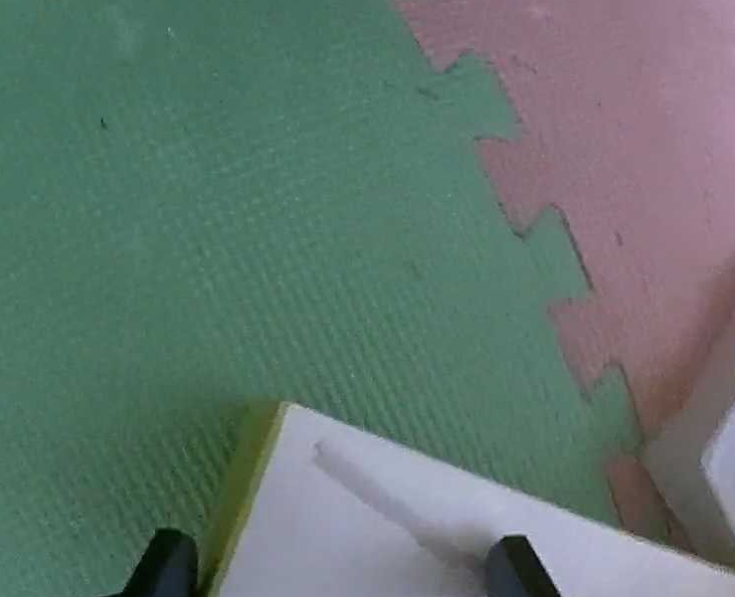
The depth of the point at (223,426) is 0.16 metres.
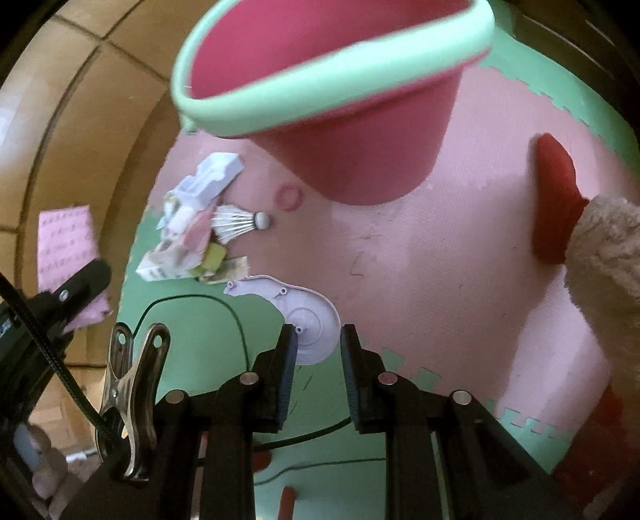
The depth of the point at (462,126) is 0.28 metres.
